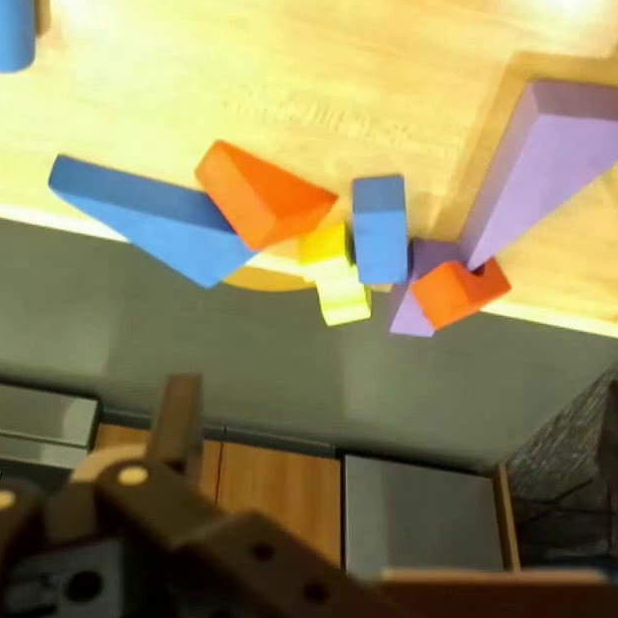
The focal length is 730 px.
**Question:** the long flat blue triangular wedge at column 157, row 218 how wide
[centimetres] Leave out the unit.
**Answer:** 5.1

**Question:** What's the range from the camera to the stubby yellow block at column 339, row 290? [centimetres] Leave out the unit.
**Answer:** 56.2

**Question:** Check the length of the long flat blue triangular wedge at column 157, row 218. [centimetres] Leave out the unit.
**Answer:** 14.6

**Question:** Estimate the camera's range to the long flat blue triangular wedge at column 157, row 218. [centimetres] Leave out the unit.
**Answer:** 51.3

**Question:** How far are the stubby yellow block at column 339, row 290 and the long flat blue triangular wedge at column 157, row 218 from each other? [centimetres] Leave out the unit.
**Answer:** 14.9

